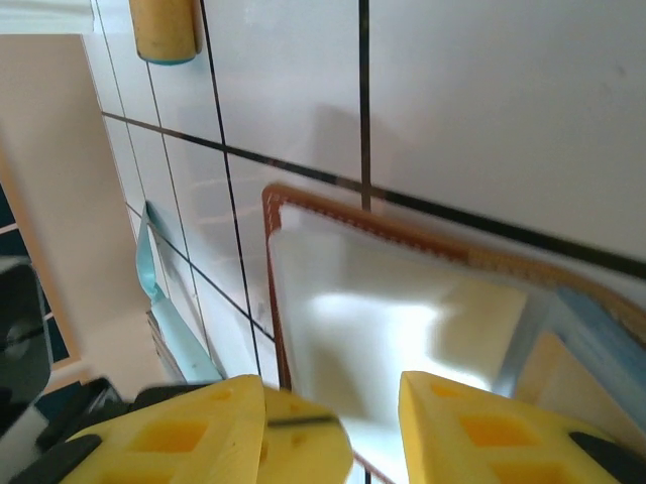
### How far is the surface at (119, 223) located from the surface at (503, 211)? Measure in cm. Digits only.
53.5

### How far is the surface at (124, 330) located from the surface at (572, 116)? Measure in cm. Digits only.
63.4

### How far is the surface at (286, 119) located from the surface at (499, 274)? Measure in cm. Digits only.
9.1

